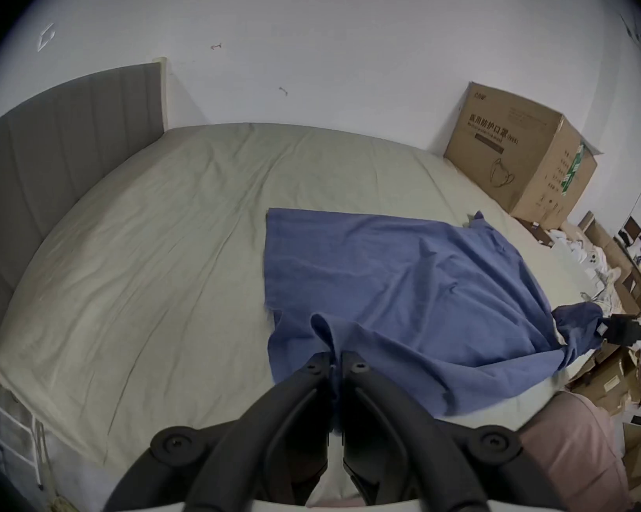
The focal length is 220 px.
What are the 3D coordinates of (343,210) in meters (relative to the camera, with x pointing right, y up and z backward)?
(0.045, 0.090, -0.429)

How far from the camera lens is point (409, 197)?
0.535 m

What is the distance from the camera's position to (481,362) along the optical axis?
21.8 centimetres

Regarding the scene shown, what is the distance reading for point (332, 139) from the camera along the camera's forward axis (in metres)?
0.810

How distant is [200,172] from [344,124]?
77.5 centimetres

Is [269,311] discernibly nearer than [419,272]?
Yes

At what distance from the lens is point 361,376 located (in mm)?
78

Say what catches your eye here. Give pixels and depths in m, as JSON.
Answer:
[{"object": "olive-green sheet", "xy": [160, 246], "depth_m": 0.297}]

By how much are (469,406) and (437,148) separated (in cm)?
130.1

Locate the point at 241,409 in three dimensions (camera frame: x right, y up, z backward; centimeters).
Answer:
(-7.7, -14.3, -16.9)

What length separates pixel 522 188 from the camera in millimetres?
603

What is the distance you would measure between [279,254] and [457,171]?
1.007 m

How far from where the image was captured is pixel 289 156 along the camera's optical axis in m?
0.605

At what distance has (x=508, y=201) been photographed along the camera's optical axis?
0.677 metres

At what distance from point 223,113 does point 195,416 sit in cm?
113.9

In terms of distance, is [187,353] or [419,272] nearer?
[187,353]

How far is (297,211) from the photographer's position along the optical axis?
0.400 metres
